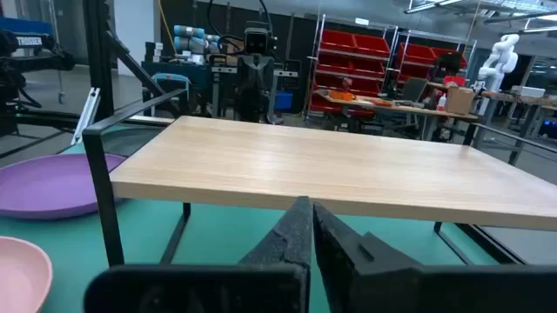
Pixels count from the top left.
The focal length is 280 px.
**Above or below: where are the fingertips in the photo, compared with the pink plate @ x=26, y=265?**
Above.

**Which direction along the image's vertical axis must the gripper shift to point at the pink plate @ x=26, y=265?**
Down.

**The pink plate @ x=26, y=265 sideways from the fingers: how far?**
10.3 inches to the left.

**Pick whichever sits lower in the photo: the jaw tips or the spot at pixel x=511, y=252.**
The spot at pixel x=511, y=252.

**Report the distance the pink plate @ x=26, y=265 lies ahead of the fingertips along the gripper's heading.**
About 4.9 inches.

